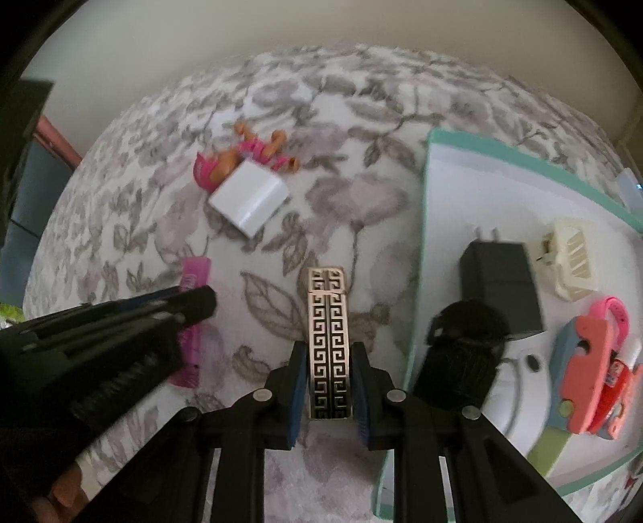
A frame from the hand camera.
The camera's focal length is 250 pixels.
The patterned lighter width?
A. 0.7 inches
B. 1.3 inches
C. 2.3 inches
A. 0.7 inches
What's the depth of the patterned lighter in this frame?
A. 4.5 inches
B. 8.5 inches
A. 4.5 inches
